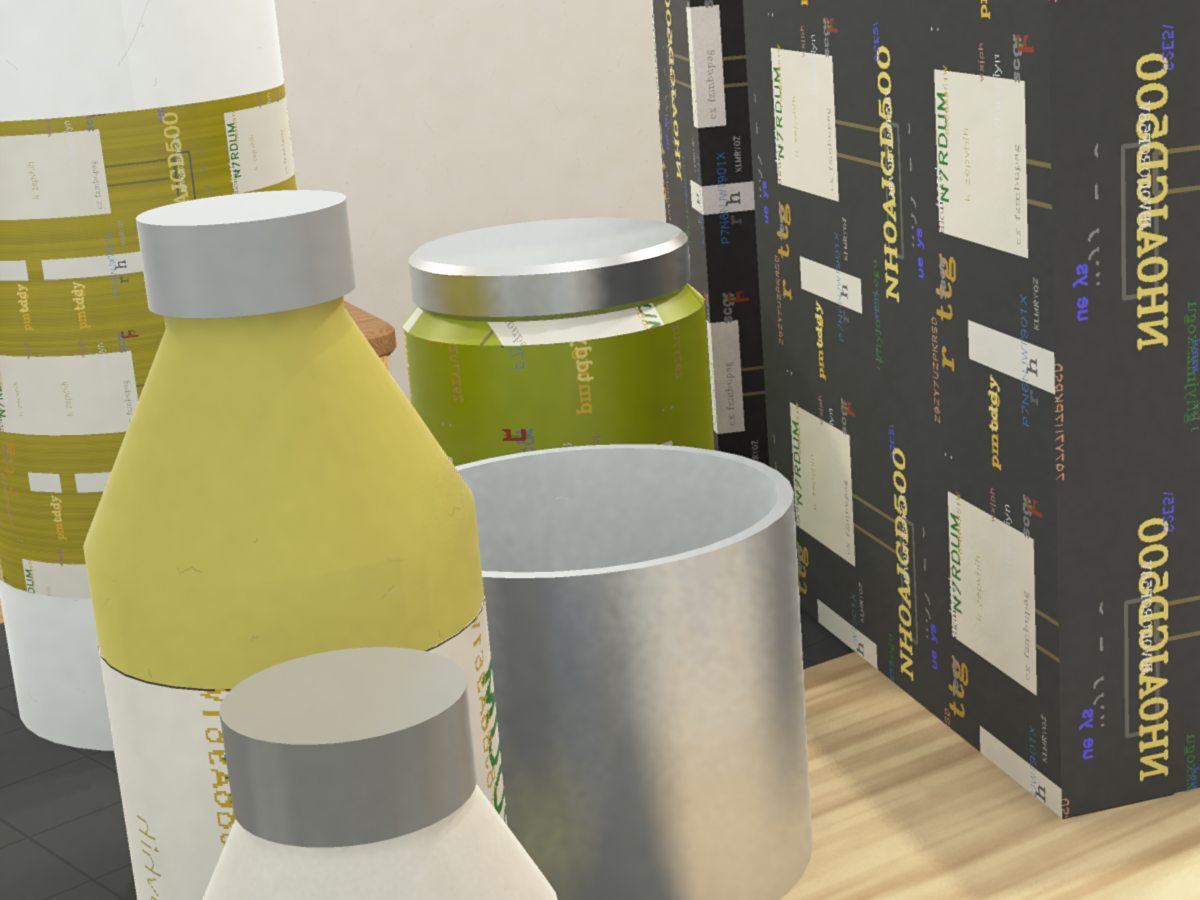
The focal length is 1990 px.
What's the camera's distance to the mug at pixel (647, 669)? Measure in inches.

14.3 in

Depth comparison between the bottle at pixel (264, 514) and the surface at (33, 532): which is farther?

the surface at (33, 532)

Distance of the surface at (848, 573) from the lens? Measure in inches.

20.0 in

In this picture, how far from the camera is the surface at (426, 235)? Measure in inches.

122.7 in

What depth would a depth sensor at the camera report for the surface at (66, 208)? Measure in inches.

17.9 in

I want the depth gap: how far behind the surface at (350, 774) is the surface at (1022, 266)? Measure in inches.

6.6 in

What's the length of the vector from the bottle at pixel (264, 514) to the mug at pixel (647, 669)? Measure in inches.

4.3 in

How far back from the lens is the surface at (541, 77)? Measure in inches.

123.6 in

